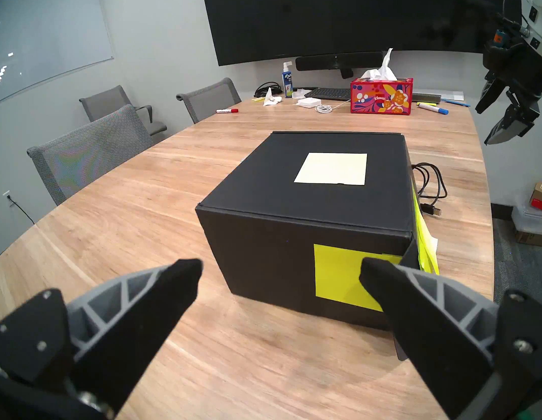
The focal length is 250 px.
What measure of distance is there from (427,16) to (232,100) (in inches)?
43.64

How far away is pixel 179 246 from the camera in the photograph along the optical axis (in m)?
0.450

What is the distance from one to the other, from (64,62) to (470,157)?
2.888 metres

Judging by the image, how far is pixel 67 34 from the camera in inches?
66.85

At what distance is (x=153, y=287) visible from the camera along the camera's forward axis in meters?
0.080

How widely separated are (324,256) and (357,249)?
0.033m

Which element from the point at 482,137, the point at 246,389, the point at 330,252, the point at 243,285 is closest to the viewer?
the point at 330,252

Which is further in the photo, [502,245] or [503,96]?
[502,245]

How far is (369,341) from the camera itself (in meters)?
0.265

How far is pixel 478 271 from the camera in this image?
30.1 centimetres

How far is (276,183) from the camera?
274 mm

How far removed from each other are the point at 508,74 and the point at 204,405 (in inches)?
22.31

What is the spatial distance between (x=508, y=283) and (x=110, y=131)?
1.889m

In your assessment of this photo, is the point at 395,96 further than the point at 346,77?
No

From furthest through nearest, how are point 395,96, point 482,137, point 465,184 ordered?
point 482,137
point 395,96
point 465,184

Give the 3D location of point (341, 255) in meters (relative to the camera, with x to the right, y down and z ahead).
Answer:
(0.063, 0.042, 0.219)

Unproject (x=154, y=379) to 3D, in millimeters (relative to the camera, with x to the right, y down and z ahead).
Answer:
(-137, 200, 265)

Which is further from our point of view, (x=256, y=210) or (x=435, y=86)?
(x=435, y=86)

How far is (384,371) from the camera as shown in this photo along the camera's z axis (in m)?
0.236

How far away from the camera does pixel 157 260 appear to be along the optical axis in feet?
1.412

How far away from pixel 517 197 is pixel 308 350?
65.92 inches

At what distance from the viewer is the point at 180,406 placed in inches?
9.39

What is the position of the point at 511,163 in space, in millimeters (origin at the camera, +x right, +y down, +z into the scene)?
(1328, -247, 1101)
